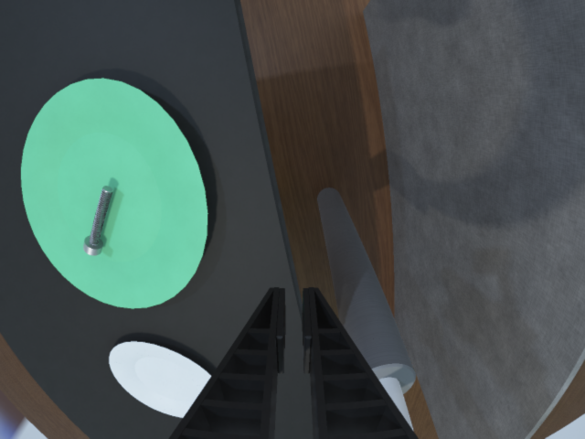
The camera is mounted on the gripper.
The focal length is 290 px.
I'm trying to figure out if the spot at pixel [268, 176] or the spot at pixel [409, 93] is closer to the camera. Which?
the spot at pixel [268, 176]
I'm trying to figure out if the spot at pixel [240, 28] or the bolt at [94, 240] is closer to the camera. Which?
the spot at pixel [240, 28]
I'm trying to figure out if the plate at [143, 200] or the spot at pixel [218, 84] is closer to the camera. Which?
the spot at pixel [218, 84]
